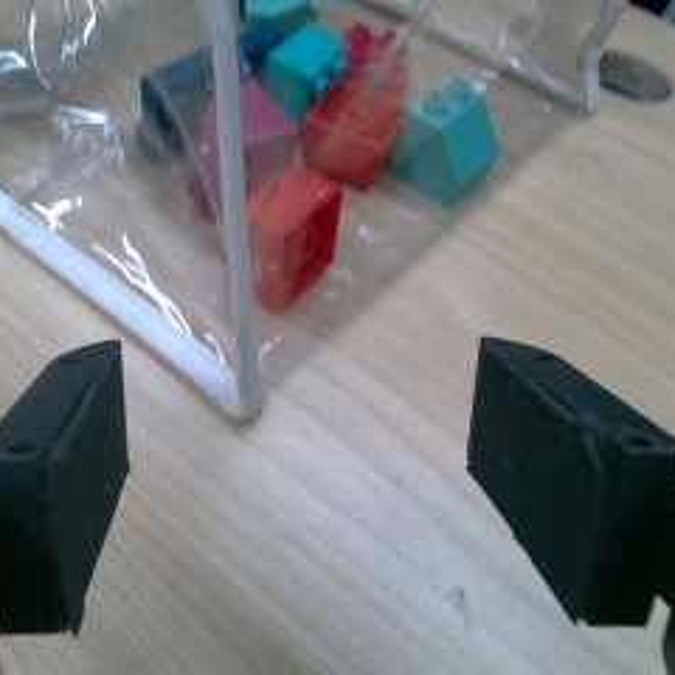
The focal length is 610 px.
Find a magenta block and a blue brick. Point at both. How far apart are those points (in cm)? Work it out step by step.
Magenta block: at (268, 127), depth ≈ 21.7 cm
Blue brick: at (445, 144), depth ≈ 22.4 cm
Offset in the image plane ≈ 6.5 cm
Depth offset = 22.4 - 21.7 = 0.7 cm
Straight-line distance = √(offset in the image plane² + depth offset²) = √(6.5² + 0.7²) = 6.5 cm
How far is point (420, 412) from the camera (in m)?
0.18
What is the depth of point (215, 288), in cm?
20.2
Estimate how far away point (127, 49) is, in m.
0.28
